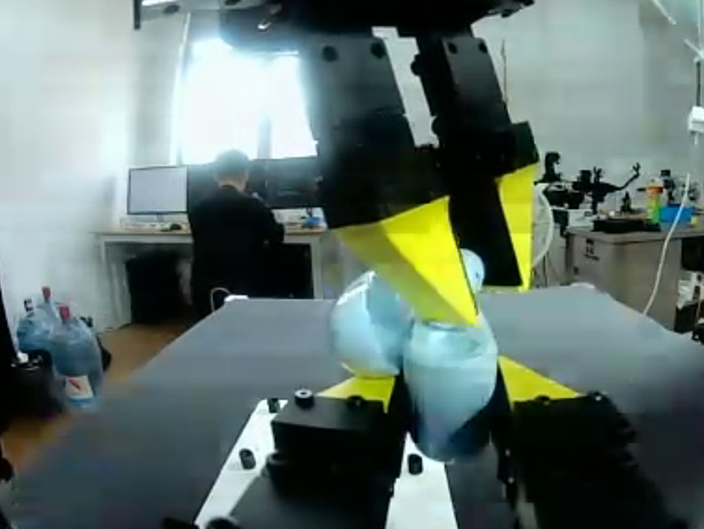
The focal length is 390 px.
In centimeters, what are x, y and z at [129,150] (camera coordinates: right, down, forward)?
(-185.4, -81.5, 273.1)

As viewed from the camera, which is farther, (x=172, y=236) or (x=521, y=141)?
(x=172, y=236)

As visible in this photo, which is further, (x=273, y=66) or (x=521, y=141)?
(x=273, y=66)

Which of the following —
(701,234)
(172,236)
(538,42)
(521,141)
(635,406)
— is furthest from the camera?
(538,42)

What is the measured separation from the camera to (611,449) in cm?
5.8

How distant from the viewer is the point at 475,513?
199 millimetres

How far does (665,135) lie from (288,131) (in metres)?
3.073

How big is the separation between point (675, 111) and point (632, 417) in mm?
3389

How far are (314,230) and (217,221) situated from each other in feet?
2.139

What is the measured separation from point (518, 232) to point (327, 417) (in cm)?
7.1

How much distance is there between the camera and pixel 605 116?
7.805 ft

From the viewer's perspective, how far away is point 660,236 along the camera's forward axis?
1208 millimetres

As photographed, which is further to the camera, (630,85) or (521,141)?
(630,85)

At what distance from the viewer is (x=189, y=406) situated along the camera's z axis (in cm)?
35.0

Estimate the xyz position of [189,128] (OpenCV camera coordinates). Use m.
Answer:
(-1.421, -1.065, 2.980)

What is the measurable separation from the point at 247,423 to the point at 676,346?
46.7cm

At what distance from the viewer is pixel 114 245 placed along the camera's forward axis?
2619mm

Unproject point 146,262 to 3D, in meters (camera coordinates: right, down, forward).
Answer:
(-1.630, 0.037, 2.796)

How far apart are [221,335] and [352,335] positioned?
0.496 metres

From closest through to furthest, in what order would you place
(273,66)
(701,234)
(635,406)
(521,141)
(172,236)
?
(521,141)
(635,406)
(701,234)
(172,236)
(273,66)

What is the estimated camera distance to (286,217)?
7.993ft

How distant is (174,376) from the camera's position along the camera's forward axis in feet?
1.352

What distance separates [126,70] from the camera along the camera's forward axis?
251.3 centimetres
